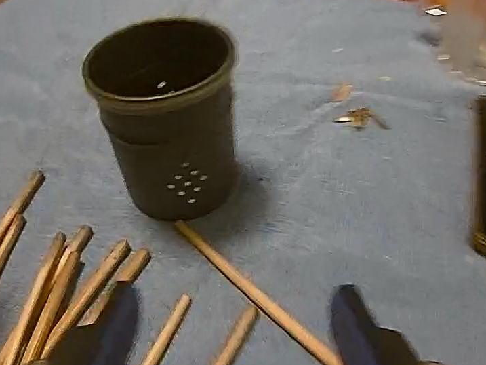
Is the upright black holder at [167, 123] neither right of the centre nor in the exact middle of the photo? Yes
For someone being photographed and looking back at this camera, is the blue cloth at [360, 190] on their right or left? Left
